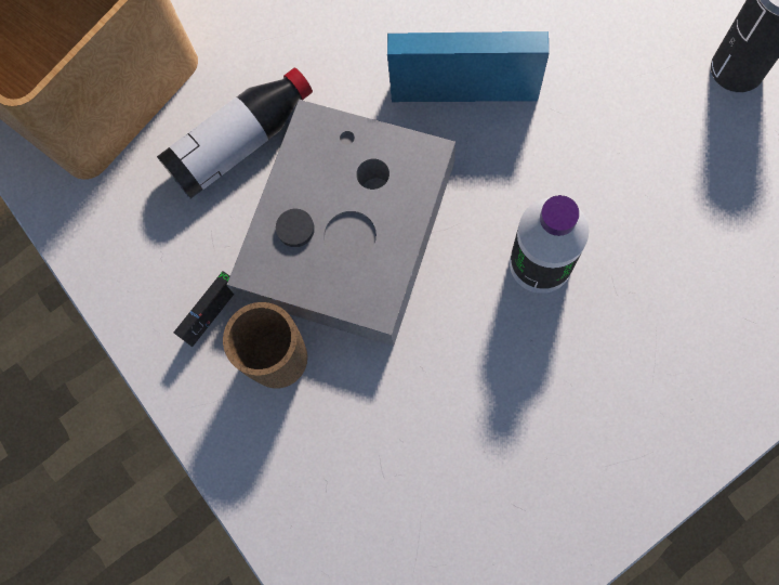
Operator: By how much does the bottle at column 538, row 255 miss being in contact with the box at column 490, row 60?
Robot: 14 centimetres.
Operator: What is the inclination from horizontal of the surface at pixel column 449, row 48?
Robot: 2 degrees.
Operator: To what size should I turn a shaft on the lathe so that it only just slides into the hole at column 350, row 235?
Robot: 5 centimetres.
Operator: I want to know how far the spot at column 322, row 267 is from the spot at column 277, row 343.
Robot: 9 centimetres.
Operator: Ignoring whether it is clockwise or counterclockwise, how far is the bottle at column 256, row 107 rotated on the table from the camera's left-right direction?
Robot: 40 degrees.
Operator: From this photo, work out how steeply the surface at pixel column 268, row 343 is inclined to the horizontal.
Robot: 0 degrees.
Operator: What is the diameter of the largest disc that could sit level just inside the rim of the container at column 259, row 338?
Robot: 5 centimetres.
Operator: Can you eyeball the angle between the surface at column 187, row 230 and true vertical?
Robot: 90 degrees.
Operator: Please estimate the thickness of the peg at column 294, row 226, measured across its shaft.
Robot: 3 centimetres.
